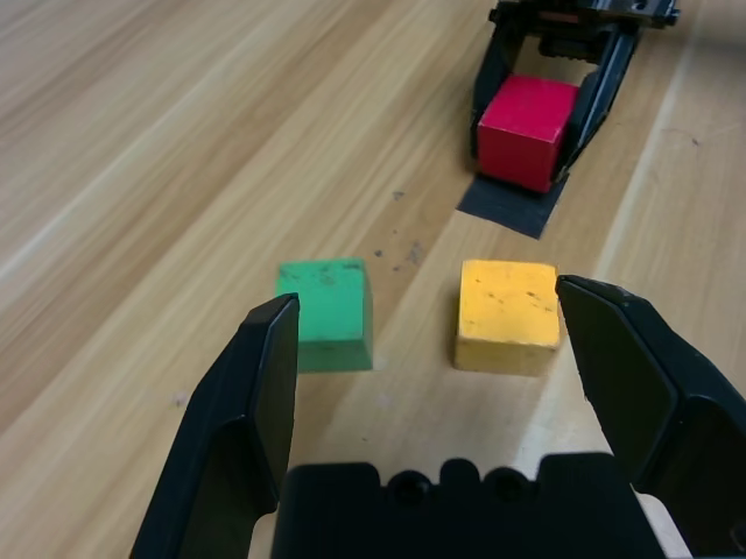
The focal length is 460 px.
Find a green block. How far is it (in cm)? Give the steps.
Pixel: (332, 288)
Edge pixels: (322, 260), (326, 370)
Size in pixels = √((326 − 322)² + (370 − 260)²) = 110 px
Physical size ≈ 5.1 cm
Distance = focal length × physical size ÷ size in pixels = 460 × 5.1 ÷ 110 = 21.3 cm
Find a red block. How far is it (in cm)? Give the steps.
Pixel: (525, 121)
Edge pixels: (507, 180), (537, 78)
Size in pixels = √((537 − 507)² + (180 − 78)²) = 106 px
Physical size ≈ 5.6 cm
Distance = focal length × physical size ÷ size in pixels = 460 × 5.6 ÷ 106 = 24.3 cm
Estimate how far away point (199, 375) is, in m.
0.23
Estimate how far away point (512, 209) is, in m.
0.26
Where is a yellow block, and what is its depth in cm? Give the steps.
Pixel: (508, 319)
Edge pixels: (505, 371), (513, 262)
Size in pixels = √((513 − 505)² + (371 − 262)²) = 109 px
Physical size ≈ 5.0 cm
Distance = focal length × physical size ÷ size in pixels = 460 × 5.0 ÷ 109 = 21.1 cm
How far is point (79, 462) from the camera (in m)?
0.21
